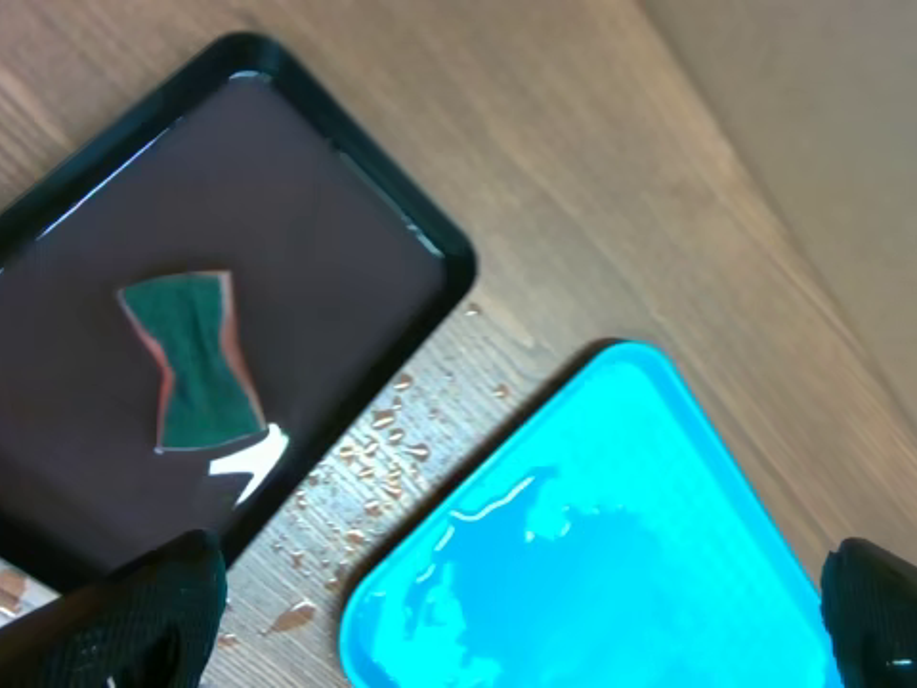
### What distance is the sponge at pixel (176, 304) from the camera at?
A) 67.2 centimetres
B) 31.4 centimetres
B)

### Left or right: which way must the jaws travel to line up with the light blue plate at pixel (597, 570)?
A) right
B) left
A)

### Looking at the image, is the sponge situated on the gripper's left or right?
A) left
B) right
A)

### I need the approach-axis distance from the fingertips to the light blue plate.
A) 16.6 centimetres
B) 26.9 centimetres
B)

